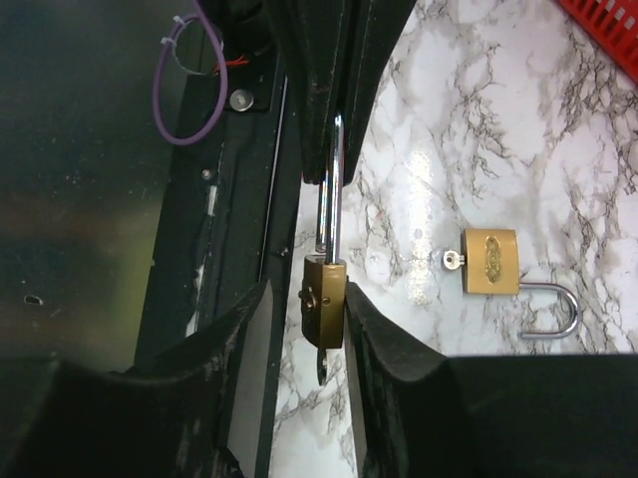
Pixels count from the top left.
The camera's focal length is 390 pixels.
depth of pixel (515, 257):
0.390 m
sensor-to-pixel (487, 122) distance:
0.443 m
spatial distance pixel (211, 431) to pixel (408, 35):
0.517 m
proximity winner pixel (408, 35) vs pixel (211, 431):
Pixel (211, 431)
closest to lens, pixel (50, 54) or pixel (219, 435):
Pixel (219, 435)
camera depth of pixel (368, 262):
0.419 m
